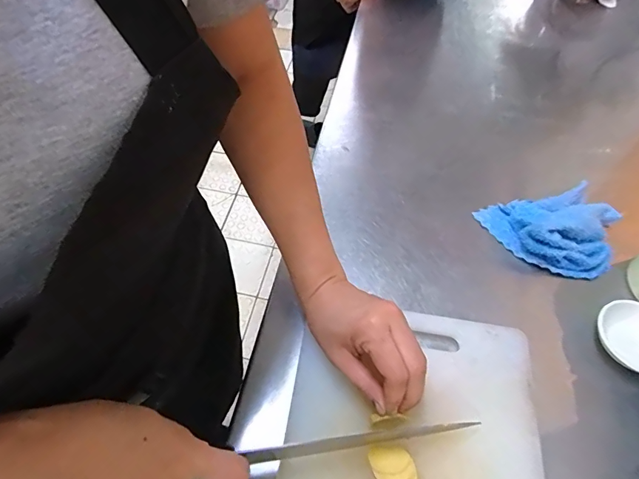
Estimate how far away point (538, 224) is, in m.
0.447
